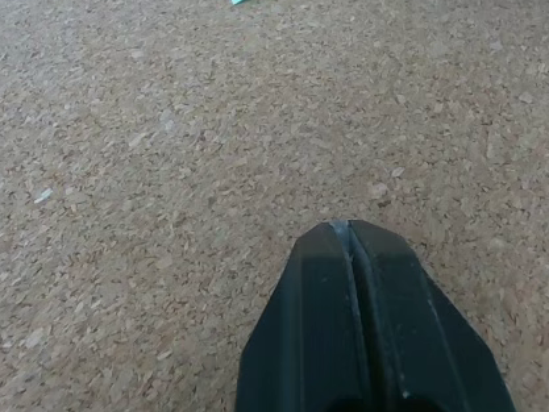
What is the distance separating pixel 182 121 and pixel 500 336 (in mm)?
88

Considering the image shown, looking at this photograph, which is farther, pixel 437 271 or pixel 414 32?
pixel 414 32

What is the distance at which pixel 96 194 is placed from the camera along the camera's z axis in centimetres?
12.1

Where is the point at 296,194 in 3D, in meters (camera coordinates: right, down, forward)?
(0.005, -0.003, 0.114)

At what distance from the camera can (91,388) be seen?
0.307 ft

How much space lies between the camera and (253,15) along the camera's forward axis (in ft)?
0.52

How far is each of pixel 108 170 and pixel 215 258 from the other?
3.8cm

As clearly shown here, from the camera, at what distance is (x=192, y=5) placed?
6.45 inches

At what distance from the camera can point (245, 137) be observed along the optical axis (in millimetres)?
126

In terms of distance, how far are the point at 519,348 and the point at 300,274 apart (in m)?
0.04

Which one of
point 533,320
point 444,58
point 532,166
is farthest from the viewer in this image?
point 444,58

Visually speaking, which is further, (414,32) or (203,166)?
(414,32)

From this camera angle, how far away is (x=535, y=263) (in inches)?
3.85

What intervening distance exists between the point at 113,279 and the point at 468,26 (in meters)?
0.12

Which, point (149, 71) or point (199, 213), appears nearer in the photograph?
point (199, 213)

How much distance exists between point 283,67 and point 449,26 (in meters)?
0.05

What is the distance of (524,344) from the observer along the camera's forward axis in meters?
0.09

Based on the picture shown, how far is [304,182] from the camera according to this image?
4.56 inches

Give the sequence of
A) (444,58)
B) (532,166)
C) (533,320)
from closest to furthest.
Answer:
(533,320), (532,166), (444,58)

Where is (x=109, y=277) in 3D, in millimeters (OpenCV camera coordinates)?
(-33, 14, 107)

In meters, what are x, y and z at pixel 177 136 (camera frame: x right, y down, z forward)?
(-0.024, -0.017, 0.129)

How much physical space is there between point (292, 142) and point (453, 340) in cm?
6.8

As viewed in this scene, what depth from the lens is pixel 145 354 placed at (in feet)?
0.32
